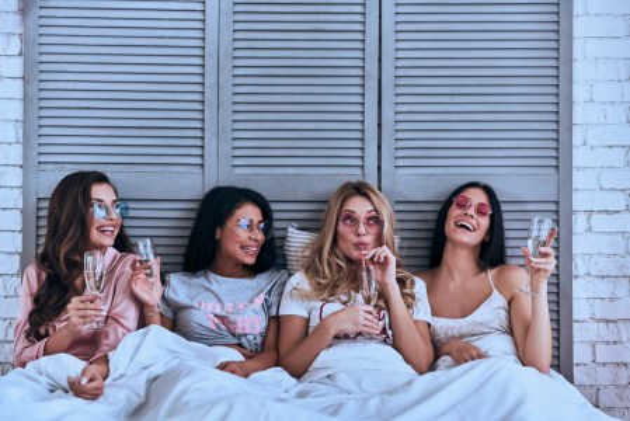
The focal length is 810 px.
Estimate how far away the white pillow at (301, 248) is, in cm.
289.3
